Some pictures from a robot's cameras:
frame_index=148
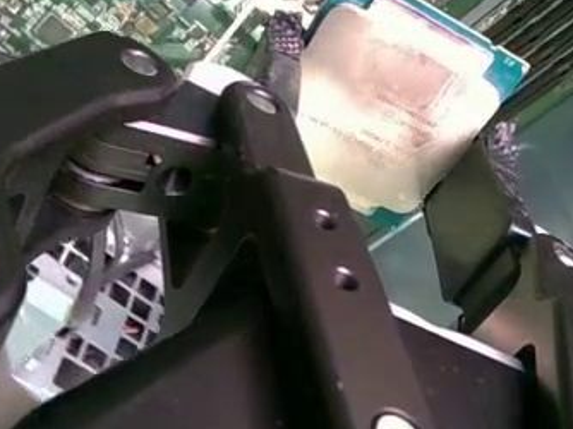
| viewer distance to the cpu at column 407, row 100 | 14.1 centimeters |
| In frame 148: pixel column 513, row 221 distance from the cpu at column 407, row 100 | 3.4 centimeters |
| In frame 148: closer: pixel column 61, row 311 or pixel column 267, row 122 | pixel column 267, row 122 |
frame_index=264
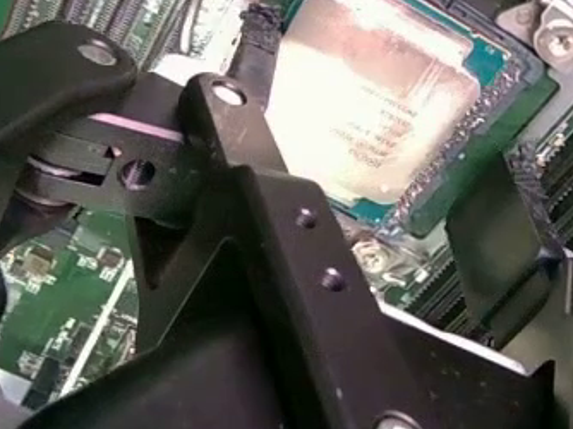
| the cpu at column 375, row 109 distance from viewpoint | 14.6 centimeters |
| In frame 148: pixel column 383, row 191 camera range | 15.7 centimeters |
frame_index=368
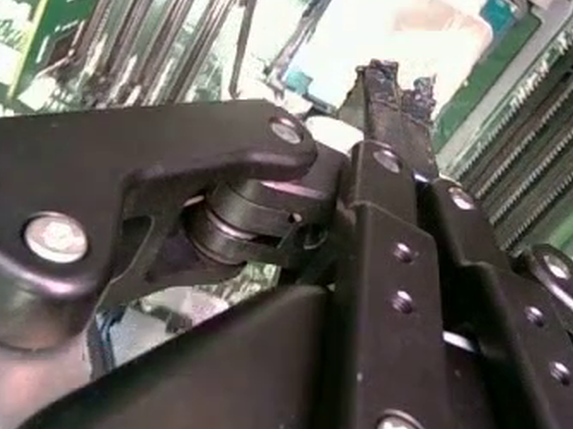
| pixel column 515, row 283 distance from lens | 10.0 centimeters |
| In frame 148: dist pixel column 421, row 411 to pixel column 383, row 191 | 9.3 centimeters |
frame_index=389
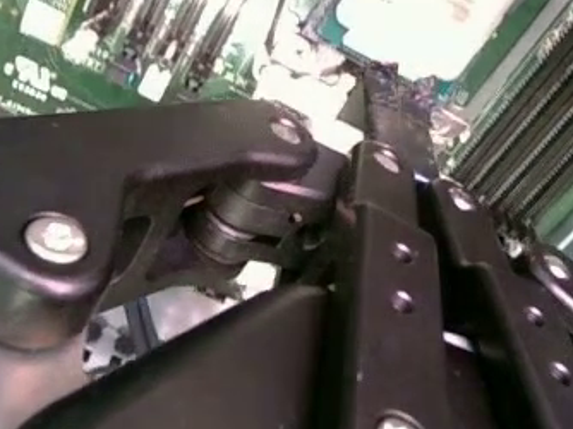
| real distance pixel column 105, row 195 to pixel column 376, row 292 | 3.4 centimeters |
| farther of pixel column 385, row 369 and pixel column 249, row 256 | pixel column 249, row 256 |
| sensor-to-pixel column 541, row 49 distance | 20.1 centimeters |
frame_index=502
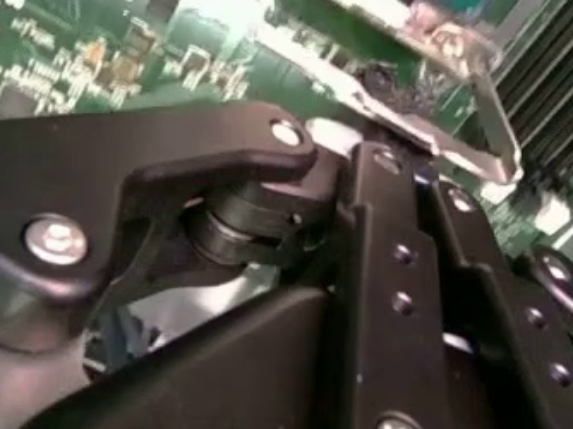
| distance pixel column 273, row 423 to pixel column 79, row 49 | 15.3 centimeters |
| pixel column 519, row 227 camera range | 21.9 centimeters |
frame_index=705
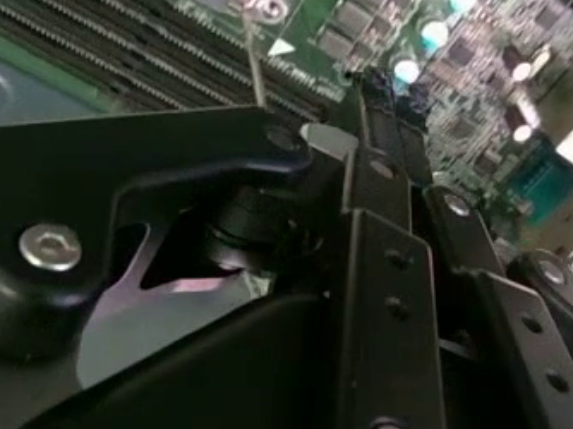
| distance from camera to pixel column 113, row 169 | 8.8 centimeters |
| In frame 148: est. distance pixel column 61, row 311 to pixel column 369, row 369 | 20.4 centimeters |
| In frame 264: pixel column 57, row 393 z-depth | 22.3 centimeters |
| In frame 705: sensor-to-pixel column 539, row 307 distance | 9.7 centimeters |
